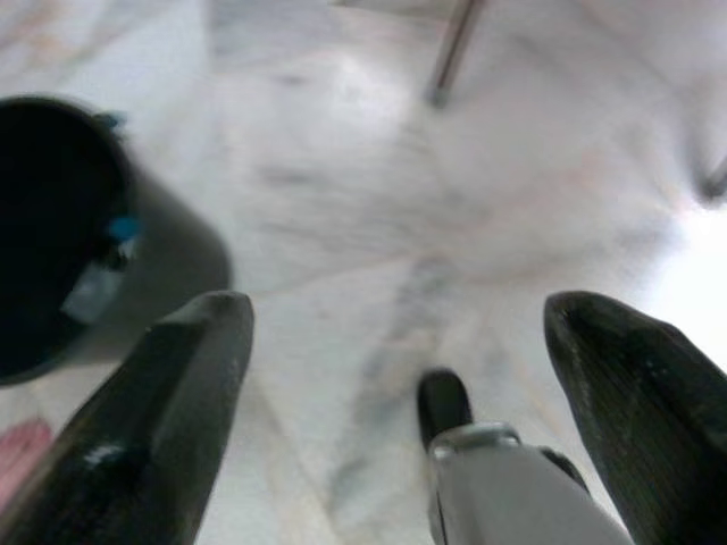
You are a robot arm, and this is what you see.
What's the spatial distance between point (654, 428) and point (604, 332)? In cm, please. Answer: 1.5 centimeters
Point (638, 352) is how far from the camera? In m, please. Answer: 0.068 meters
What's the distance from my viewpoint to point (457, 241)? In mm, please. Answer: 656 millimeters
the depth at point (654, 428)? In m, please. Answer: 0.065 meters
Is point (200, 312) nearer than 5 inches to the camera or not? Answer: yes
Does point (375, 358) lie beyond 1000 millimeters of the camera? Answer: no
